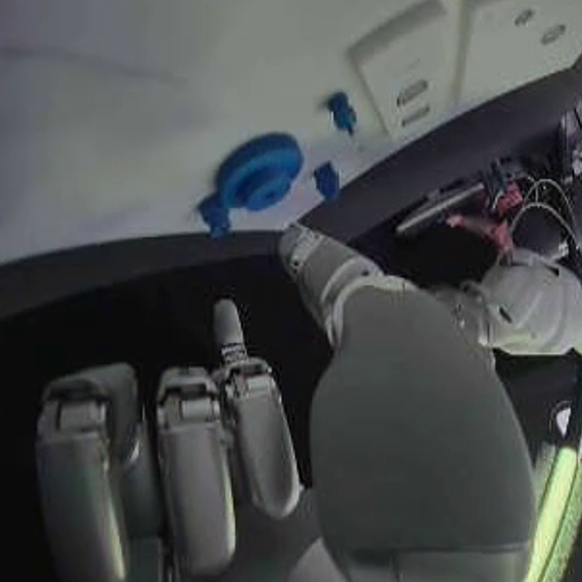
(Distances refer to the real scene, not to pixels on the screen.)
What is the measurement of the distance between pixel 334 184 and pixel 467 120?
18.0cm

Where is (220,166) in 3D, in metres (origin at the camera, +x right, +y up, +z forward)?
(-0.045, 0.064, 0.159)

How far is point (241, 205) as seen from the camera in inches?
7.04

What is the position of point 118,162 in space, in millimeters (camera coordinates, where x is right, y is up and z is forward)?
(-81, 51, 105)

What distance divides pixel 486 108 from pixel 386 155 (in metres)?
0.129

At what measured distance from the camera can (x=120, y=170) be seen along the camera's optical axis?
11.0cm

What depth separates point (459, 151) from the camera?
0.332m

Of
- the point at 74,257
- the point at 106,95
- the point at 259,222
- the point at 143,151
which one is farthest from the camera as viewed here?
the point at 259,222

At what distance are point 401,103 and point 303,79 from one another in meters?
0.082

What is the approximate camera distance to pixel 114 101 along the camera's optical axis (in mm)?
77

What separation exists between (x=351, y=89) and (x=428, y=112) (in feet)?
0.291

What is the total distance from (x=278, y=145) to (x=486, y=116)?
27.3 cm

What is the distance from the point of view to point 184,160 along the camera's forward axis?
0.440ft

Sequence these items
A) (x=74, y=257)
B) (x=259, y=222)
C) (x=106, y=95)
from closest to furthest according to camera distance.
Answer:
(x=106, y=95), (x=74, y=257), (x=259, y=222)

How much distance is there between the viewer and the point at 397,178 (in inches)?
14.41

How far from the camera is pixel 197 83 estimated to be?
0.094 metres

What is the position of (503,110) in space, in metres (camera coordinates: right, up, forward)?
(0.252, 0.190, 0.230)

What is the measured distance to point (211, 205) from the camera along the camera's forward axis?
0.596 feet

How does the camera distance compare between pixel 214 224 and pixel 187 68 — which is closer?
pixel 187 68

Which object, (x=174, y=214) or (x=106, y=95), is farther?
(x=174, y=214)

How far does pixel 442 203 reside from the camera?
1388mm
